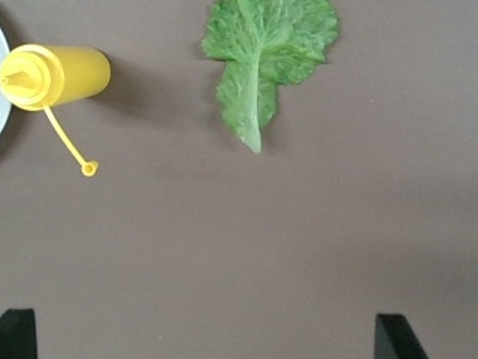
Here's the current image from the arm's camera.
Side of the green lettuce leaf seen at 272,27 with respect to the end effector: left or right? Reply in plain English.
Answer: To grasp the green lettuce leaf seen at 272,27, the jaws have to slide right.
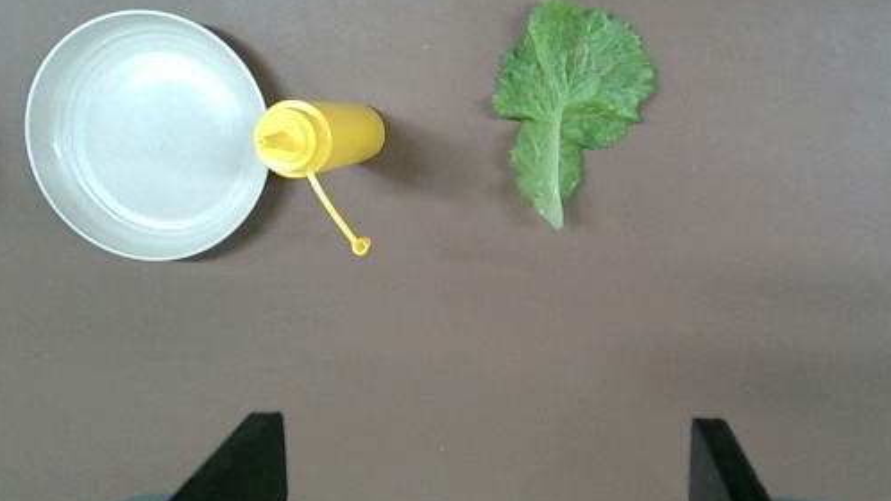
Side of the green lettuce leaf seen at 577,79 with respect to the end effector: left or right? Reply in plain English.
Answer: To grasp the green lettuce leaf seen at 577,79, the jaws have to slide right.
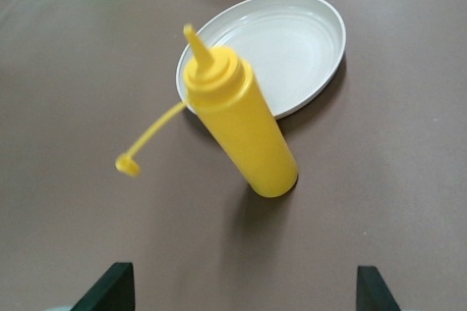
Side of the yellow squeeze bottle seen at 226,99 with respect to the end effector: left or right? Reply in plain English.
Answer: To grasp the yellow squeeze bottle seen at 226,99, the jaws have to slide left.
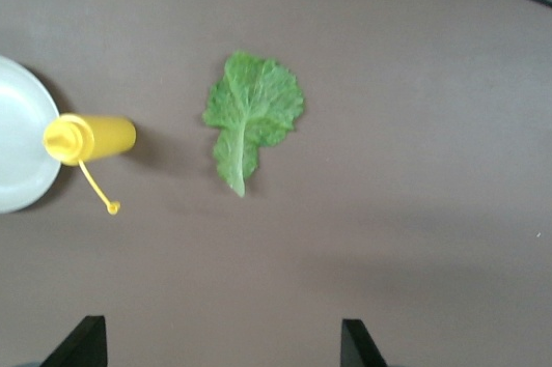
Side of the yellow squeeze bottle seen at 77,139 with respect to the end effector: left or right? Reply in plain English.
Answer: To grasp the yellow squeeze bottle seen at 77,139, the jaws have to slide left.
